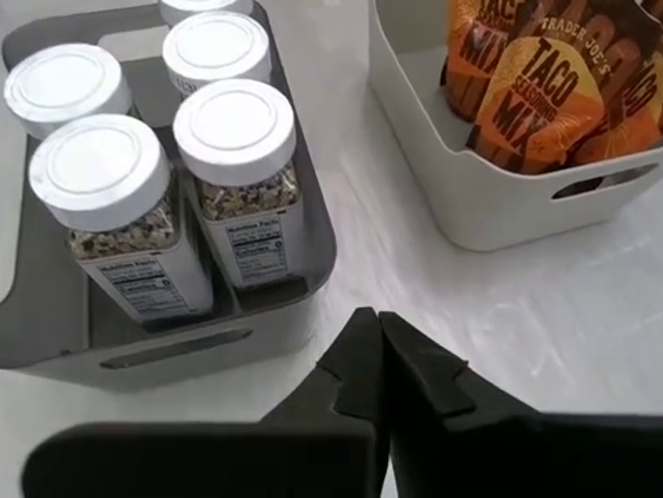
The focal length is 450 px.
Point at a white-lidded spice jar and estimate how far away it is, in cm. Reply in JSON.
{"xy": [102, 179], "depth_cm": 15.5}
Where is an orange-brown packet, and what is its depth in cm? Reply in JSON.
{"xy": [582, 42], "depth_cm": 21.6}
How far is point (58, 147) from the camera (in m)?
0.160
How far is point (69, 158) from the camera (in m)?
0.158
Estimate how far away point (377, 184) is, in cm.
29.8
